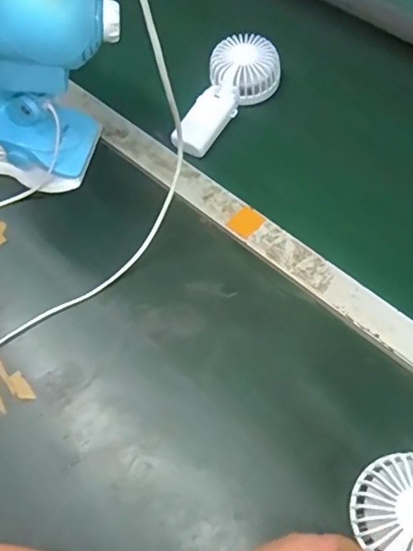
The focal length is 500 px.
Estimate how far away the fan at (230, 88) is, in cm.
60.9
